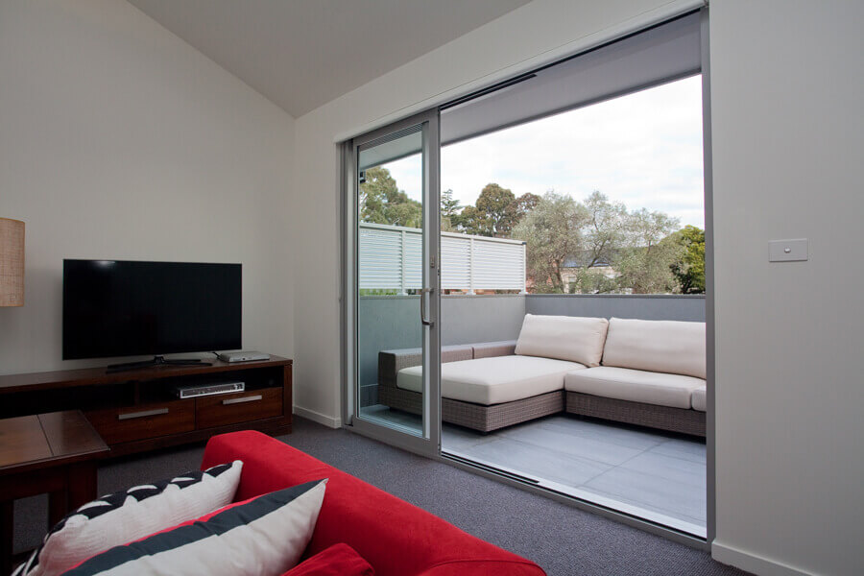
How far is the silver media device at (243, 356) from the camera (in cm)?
362.7
